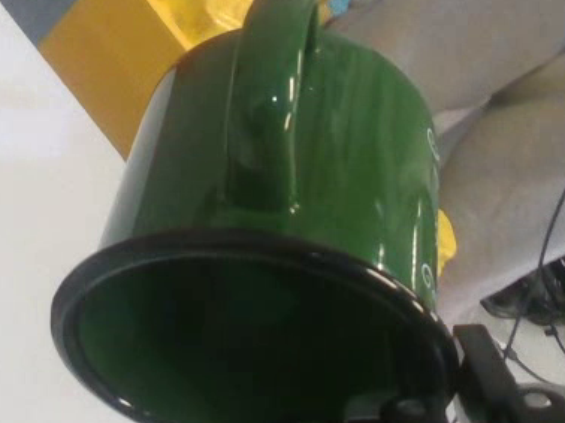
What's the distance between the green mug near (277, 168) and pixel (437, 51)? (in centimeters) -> 82.2 cm
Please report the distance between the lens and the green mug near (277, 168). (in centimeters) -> 15.4 cm
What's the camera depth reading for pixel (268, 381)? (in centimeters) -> 22.0 cm
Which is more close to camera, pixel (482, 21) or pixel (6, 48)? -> pixel (6, 48)
